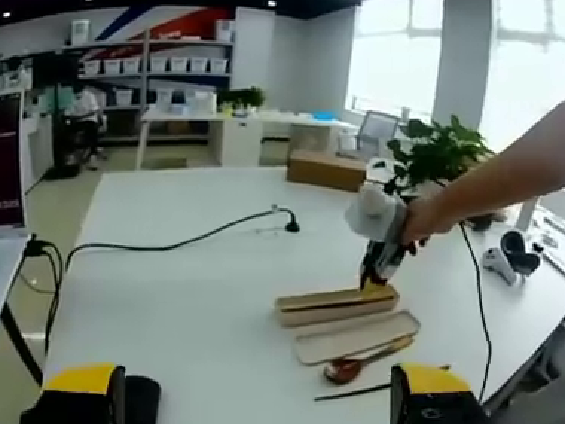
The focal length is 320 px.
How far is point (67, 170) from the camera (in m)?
3.786
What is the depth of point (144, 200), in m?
0.914
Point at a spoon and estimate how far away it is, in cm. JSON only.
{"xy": [342, 371], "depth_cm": 39.5}
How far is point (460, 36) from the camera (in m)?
2.445
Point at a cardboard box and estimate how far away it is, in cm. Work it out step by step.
Location: (308, 168)
Endpoints: (289, 164), (365, 177)
Apparent size = sqrt((365 - 289)^2 + (177 - 164)^2) = 77 px
True size: about 29.8 cm
Depth = focal length * true size / apparent size = 320 * 29.8 / 77 = 123.8 cm
